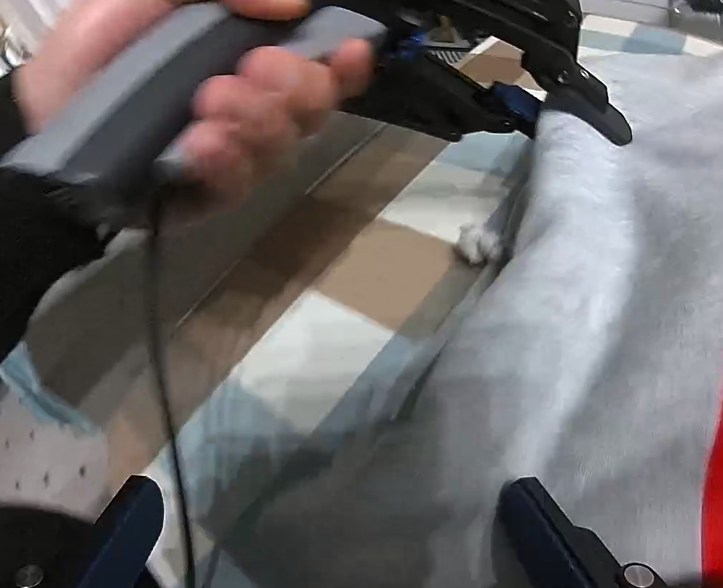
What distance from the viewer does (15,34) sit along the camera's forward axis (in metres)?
1.719

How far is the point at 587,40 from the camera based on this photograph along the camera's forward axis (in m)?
0.345

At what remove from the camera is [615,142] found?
0.626ft

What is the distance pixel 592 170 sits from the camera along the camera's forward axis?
0.186 metres

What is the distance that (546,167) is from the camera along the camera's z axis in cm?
19.1
